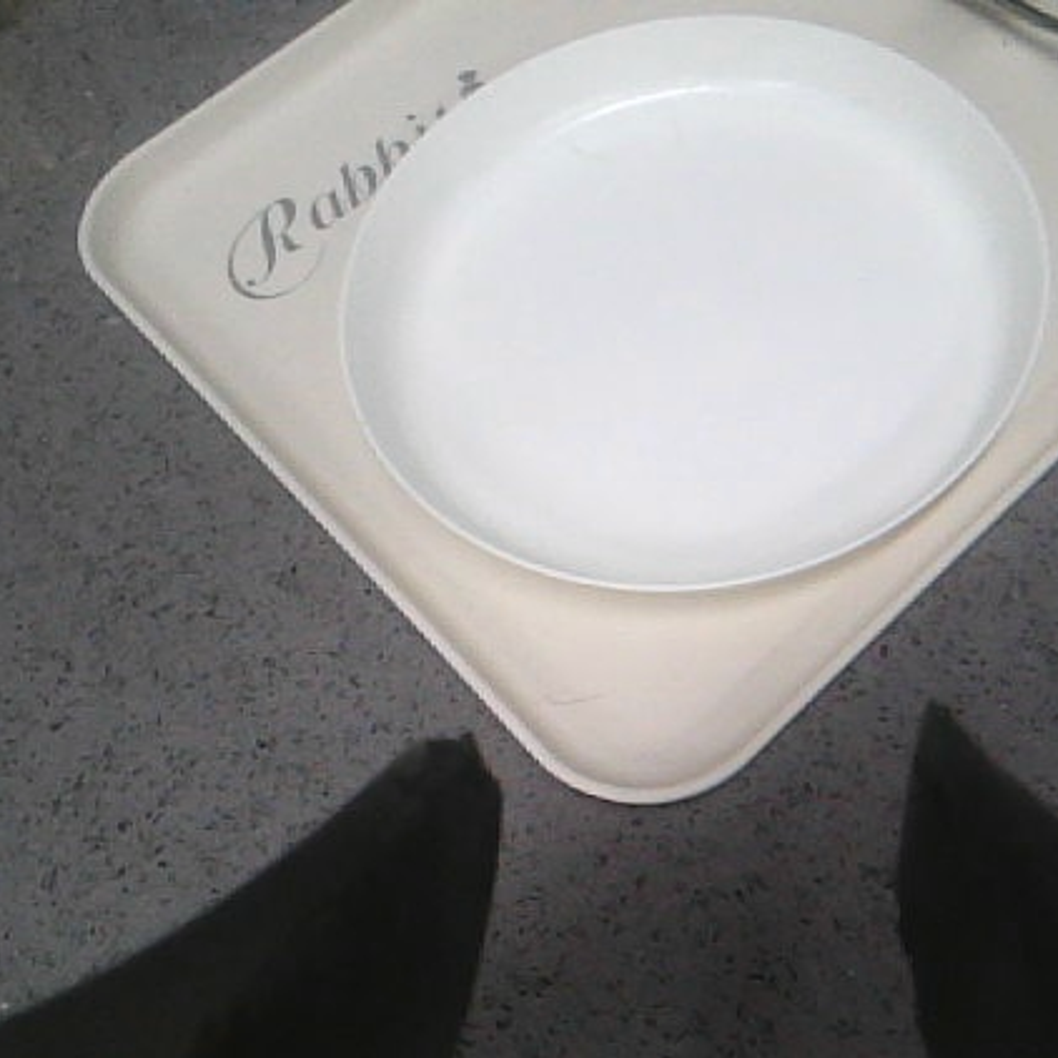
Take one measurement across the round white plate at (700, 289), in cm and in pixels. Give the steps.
Real size ≈ 18.5 cm
Edges: (344, 302), (1044, 302)
Size in the image = 1044 - 344 = 700 px
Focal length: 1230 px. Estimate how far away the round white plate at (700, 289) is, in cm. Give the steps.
Distance from the camera = focal length × real size / size in the image = 1230 × 18.5 / 700 = 32.5 cm
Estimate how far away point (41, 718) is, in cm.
30.7
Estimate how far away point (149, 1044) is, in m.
0.068
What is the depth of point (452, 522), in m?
0.300
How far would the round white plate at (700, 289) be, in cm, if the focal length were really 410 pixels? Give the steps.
Distance from the camera = focal length × real size / size in the image = 410 × 18.5 / 700 = 10.8 cm
